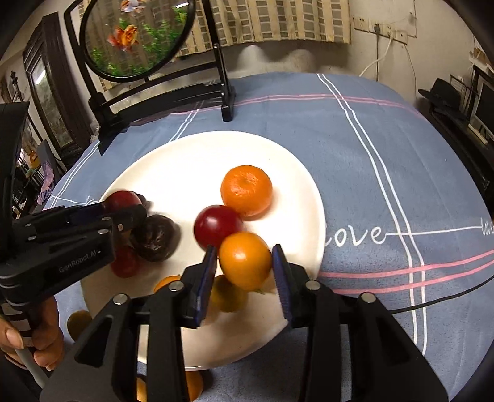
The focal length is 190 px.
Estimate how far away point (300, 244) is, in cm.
13.6
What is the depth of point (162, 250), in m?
0.154
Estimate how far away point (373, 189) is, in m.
0.167
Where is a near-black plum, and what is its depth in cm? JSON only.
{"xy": [154, 238], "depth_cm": 15.3}
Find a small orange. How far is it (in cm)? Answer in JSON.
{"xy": [245, 259], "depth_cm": 10.3}
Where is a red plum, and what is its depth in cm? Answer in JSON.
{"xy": [217, 226], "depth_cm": 13.4}
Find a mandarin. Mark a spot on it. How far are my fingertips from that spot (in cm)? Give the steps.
Where the fingertips would meet: pixel (246, 254), depth ≈ 12.9 cm
Mandarin: pixel (247, 190), depth ≈ 15.2 cm
Forward = object depth - fingertip depth = 15.2 - 12.9 = 2.3 cm
Right of the fingertips ≈ 0.1 cm
Down from the fingertips ≈ -4.5 cm
Total distance = sqrt(forward^2 + right^2 + down^2) = sqrt(2.3^2 + 0.1^2 + (-4.5)^2) = 5.1 cm
